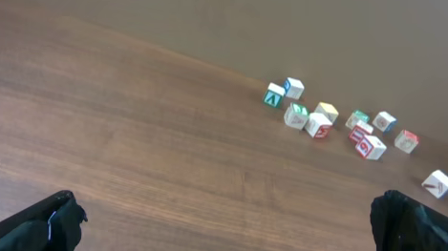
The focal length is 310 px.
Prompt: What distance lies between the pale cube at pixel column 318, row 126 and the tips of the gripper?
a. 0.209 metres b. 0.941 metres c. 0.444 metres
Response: c

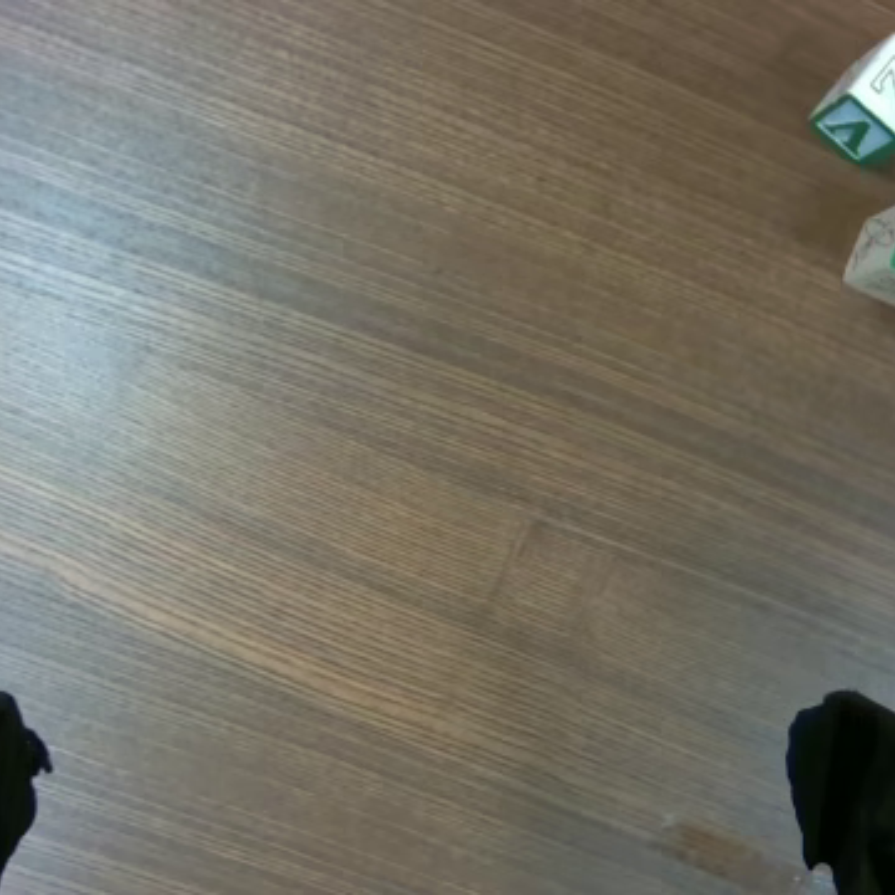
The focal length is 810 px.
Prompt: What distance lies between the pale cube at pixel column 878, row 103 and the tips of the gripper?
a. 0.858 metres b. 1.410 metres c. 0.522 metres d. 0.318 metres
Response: d

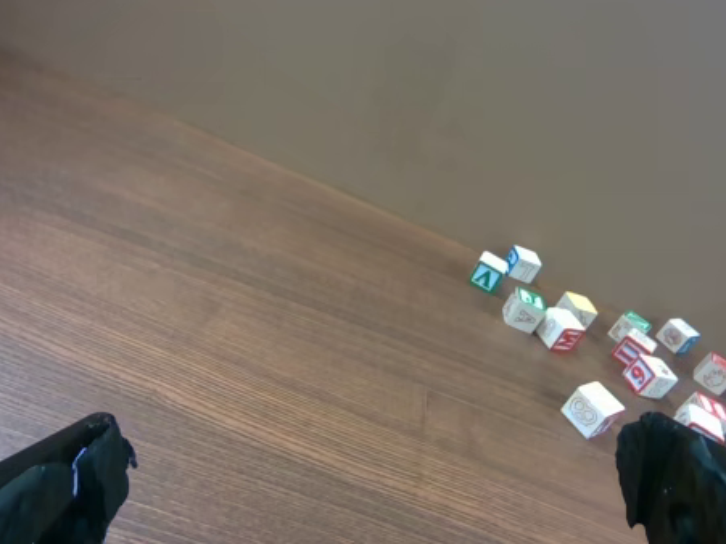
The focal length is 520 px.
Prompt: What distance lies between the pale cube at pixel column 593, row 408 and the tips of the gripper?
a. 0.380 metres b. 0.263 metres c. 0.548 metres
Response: a

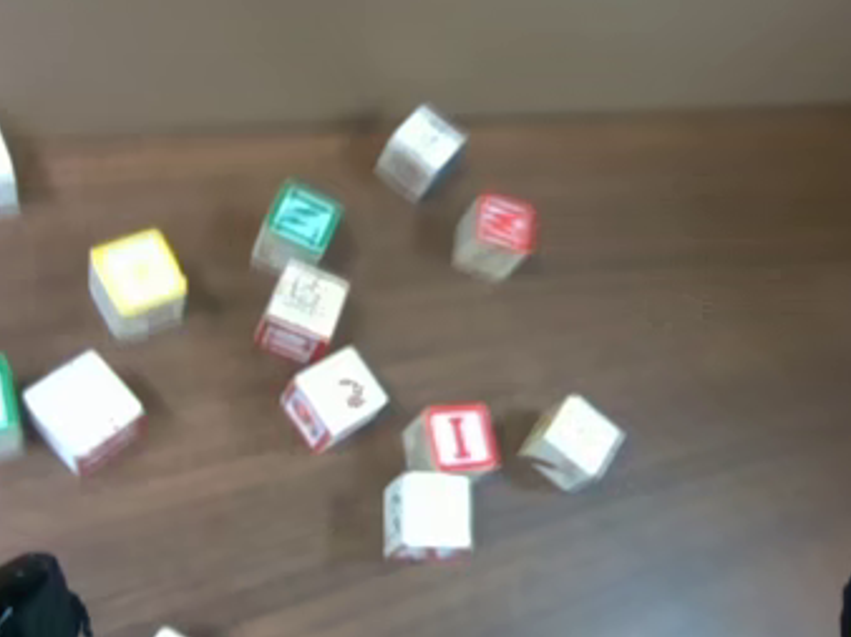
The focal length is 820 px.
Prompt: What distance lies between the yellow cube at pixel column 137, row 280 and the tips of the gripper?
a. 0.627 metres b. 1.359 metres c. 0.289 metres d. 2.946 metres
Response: c

